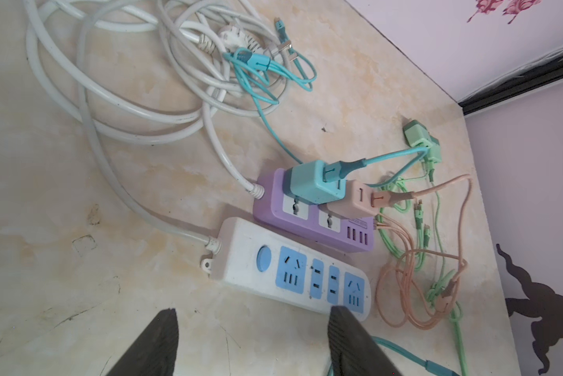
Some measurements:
[INFO] left/right shift for the pink charger seen at (354, 199) (inches; count right as positive): +3.9
[INFO] the pink charger seen at (354, 199) along-axis distance ahead of gripper (inches): 5.9
[INFO] left or right from the gripper to the teal charger seen at (313, 184): right
[INFO] the white strip seen at (295, 272) left or right of hand: right
[INFO] the purple power strip seen at (315, 215) sideways distance from gripper (inches; count right as positive): +2.8
[INFO] estimated depth of the purple power strip seen at (315, 215) (inches): 11.0
